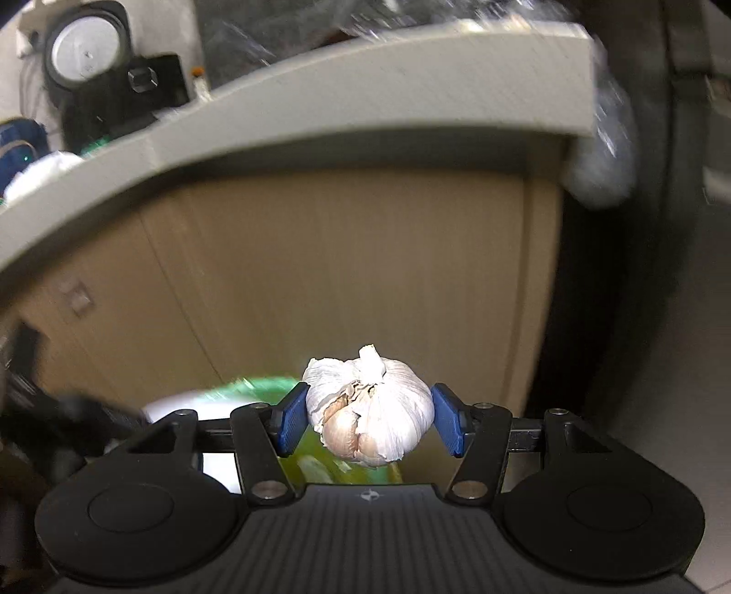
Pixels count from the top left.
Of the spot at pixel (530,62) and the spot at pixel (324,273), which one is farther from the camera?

spot at pixel (324,273)

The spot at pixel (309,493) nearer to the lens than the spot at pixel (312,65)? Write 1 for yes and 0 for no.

1

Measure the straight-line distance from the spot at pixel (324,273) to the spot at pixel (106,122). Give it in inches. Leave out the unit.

19.4

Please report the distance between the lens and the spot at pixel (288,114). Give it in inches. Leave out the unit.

8.4

